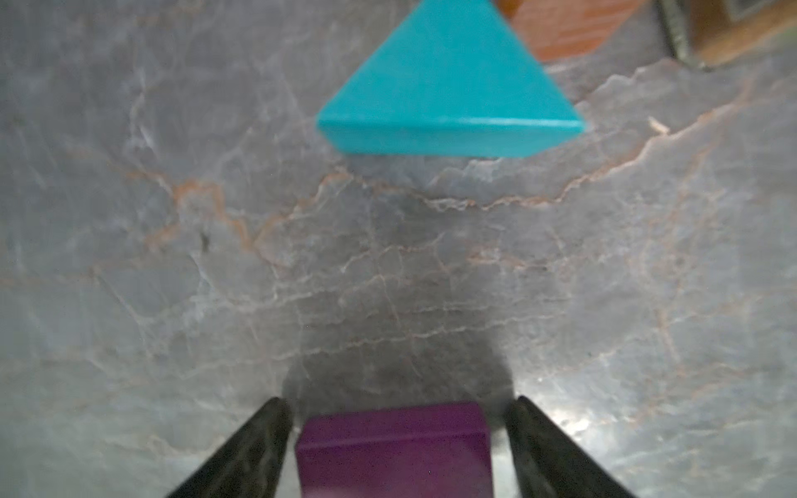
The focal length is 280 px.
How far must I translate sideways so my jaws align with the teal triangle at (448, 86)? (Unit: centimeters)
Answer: right: 1.1 cm
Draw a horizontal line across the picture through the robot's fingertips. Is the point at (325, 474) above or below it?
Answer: below
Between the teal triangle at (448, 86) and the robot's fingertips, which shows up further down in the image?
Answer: the robot's fingertips
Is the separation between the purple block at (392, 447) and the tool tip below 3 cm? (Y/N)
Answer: Y
